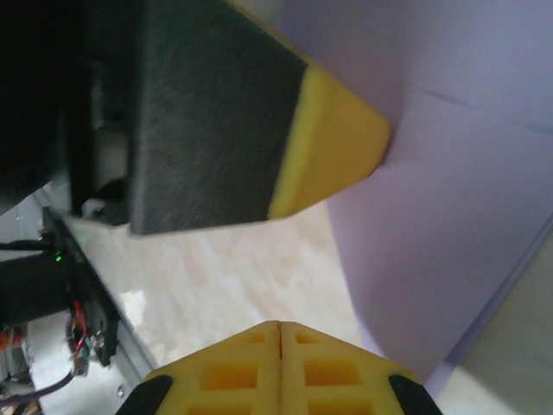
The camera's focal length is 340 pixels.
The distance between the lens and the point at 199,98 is 6.6 cm.
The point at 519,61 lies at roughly 7.4 cm from the camera.
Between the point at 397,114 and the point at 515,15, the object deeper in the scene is the point at 397,114.
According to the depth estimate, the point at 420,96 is 8.9 cm from the camera.
